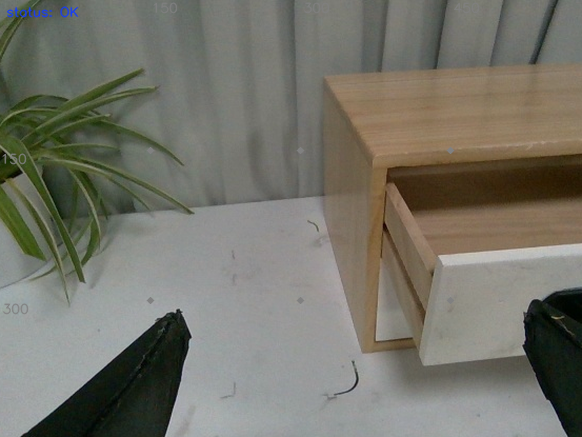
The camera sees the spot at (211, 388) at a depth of 15.0 inches.
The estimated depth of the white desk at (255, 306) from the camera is 18.4 inches.
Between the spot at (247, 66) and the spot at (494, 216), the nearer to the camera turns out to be the spot at (494, 216).
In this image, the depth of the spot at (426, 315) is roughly 9.2 inches.
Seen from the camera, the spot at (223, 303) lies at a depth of 18.7 inches.
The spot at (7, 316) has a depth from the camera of 18.6 inches.
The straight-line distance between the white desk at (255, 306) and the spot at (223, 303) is 1.5 inches.
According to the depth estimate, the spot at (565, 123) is 13.2 inches from the camera.
